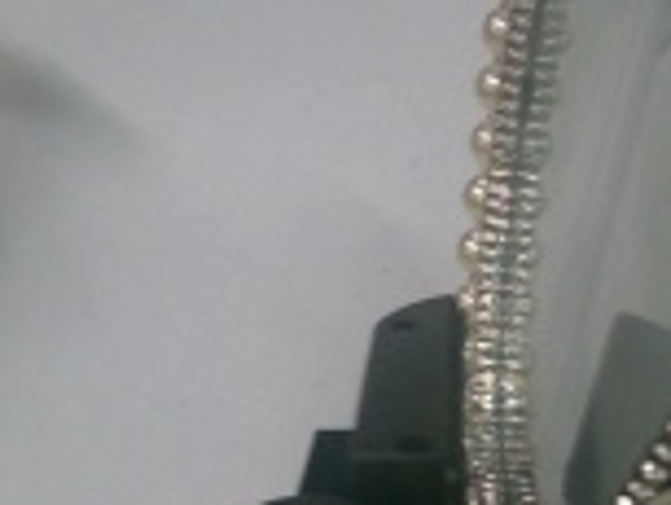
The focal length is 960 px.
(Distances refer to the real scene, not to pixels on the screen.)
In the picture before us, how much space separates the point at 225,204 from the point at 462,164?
0.170ft

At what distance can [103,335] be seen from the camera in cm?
19.4

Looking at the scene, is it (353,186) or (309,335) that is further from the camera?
(353,186)

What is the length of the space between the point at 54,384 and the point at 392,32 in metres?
0.112

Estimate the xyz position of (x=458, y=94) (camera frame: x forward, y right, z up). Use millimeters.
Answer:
(209, 27, 34)

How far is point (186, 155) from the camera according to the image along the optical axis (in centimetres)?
22.5

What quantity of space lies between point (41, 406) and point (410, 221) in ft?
0.254

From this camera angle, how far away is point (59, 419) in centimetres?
18.2

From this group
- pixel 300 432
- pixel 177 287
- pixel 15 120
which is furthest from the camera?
pixel 15 120

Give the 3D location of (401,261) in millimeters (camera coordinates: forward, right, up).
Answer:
(181, 13, -2)

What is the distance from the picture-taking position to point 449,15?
0.755 feet

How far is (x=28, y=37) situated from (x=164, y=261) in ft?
0.383

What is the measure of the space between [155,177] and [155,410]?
6.6 cm

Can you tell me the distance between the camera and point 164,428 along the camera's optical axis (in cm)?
17.2

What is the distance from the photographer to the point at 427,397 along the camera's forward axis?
0.085 m

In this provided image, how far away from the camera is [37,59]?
278 millimetres

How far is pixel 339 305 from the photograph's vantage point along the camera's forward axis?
17.9 centimetres

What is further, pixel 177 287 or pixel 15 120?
pixel 15 120

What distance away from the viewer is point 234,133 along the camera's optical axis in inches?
8.88

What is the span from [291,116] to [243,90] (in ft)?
0.065

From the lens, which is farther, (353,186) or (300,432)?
(353,186)

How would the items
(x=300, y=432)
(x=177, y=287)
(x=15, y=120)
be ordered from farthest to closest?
(x=15, y=120)
(x=177, y=287)
(x=300, y=432)

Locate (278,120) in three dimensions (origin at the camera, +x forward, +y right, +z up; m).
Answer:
(0.224, -0.012, 0.030)
